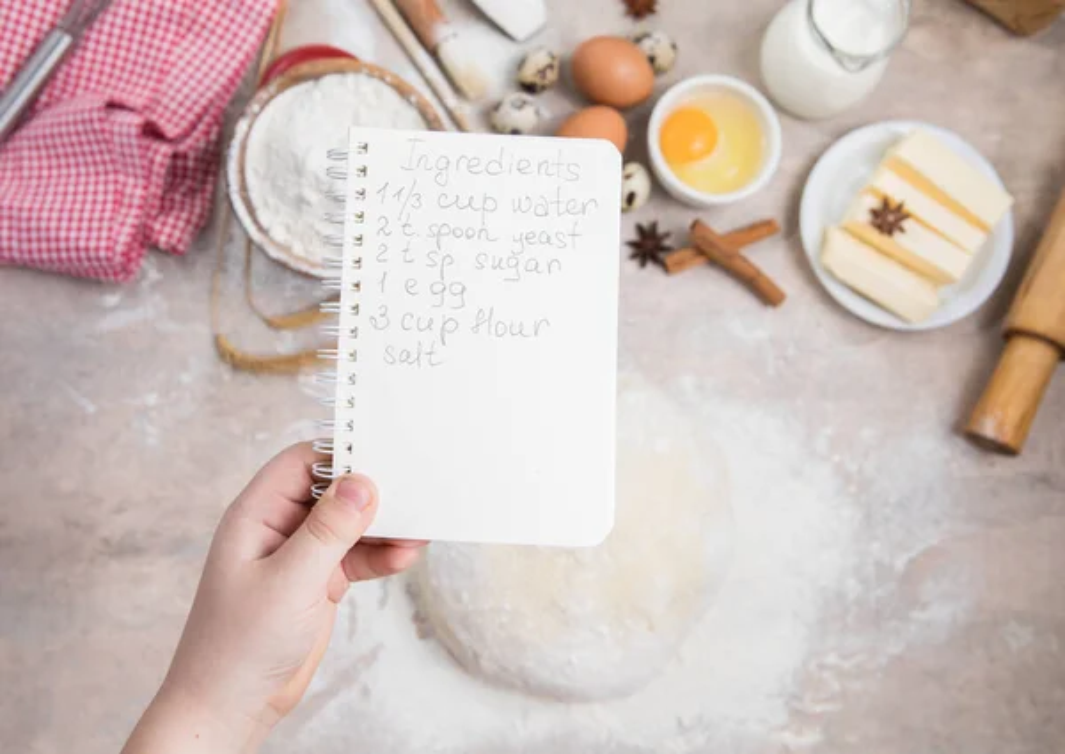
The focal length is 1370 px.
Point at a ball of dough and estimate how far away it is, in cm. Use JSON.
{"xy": [593, 586], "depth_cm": 79.7}
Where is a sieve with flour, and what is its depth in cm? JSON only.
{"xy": [306, 169], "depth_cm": 78.4}
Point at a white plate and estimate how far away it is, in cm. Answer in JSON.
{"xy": [844, 190], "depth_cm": 86.3}
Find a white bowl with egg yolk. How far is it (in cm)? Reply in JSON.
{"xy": [693, 94], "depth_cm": 85.8}
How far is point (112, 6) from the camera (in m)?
0.841
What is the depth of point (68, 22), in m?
0.843
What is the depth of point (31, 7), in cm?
83.7
